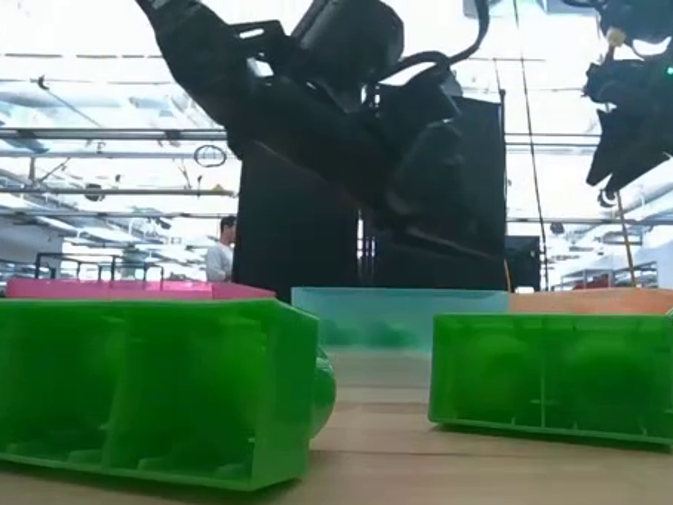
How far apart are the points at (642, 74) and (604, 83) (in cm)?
7.3
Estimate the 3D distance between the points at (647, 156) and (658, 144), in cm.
1.8
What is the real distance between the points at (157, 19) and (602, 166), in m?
0.440
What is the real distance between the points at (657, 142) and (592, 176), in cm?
10.8
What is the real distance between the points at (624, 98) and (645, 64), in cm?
8.8
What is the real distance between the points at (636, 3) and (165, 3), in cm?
46.5
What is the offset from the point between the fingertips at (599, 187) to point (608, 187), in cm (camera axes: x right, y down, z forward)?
2.2, -0.4, 2.5
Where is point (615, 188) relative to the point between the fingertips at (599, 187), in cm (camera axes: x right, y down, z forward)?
2.8, -0.1, 2.0
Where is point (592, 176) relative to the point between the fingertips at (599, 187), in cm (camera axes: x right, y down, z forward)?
-2.3, -0.6, -3.3
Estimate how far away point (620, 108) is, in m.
0.463
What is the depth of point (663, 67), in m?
0.498
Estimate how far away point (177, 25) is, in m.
0.349
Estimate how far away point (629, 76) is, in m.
0.520
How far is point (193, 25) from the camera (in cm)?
34.9
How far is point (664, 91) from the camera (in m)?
0.497
